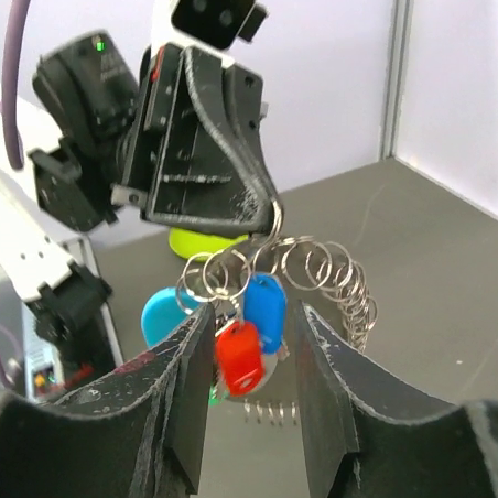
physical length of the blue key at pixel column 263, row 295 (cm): 3.5
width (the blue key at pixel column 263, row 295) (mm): 18
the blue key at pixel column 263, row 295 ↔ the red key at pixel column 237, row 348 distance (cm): 2.5
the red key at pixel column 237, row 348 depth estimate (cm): 18.2
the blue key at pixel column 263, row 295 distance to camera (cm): 18.9
